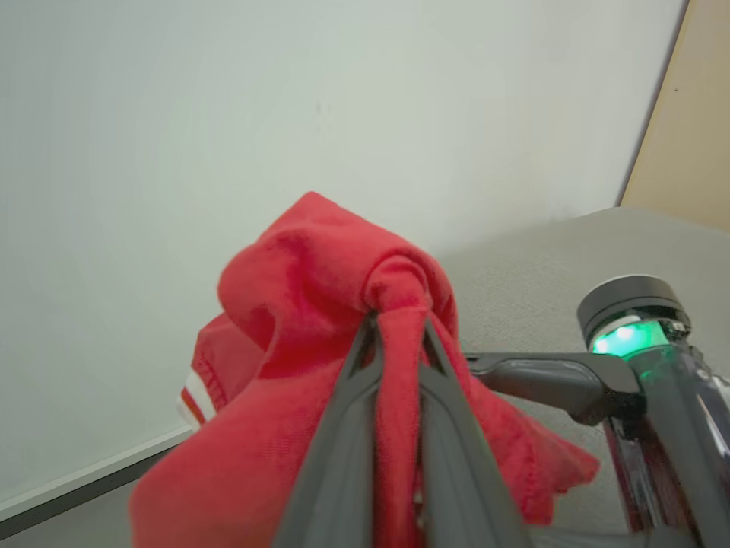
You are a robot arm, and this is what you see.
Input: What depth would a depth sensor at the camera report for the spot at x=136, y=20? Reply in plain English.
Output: 17.3 inches from the camera.
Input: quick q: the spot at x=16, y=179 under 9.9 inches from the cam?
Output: no
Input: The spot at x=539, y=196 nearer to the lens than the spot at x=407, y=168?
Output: no
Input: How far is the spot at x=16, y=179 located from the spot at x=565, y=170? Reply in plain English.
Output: Around 49.3 inches.
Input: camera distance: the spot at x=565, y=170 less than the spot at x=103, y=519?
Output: no
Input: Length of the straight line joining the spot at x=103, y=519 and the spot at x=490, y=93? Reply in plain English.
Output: Roughly 42.4 inches.
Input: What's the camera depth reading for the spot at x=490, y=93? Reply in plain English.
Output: 31.9 inches, roughly.
